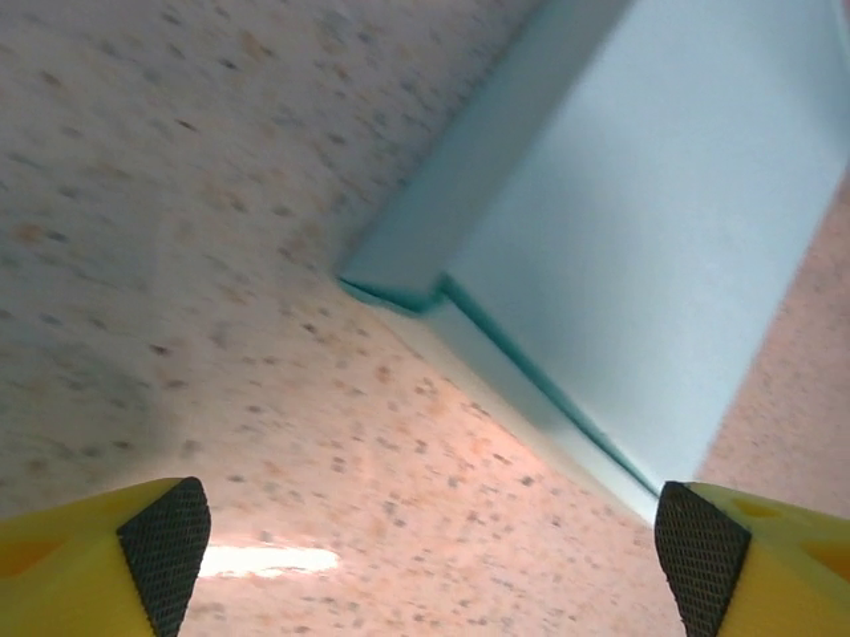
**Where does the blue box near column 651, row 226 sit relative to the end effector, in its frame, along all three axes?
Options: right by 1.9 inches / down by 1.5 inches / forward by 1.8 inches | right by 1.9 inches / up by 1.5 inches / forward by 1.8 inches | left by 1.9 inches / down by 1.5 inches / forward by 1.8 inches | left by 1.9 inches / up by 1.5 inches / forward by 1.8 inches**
right by 1.9 inches / up by 1.5 inches / forward by 1.8 inches

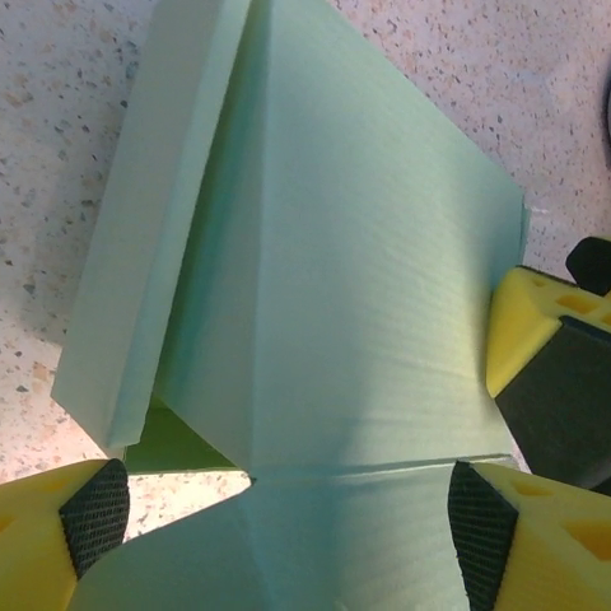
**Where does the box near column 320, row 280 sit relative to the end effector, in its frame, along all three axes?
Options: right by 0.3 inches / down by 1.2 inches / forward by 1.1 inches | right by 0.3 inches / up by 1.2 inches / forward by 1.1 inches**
right by 0.3 inches / up by 1.2 inches / forward by 1.1 inches

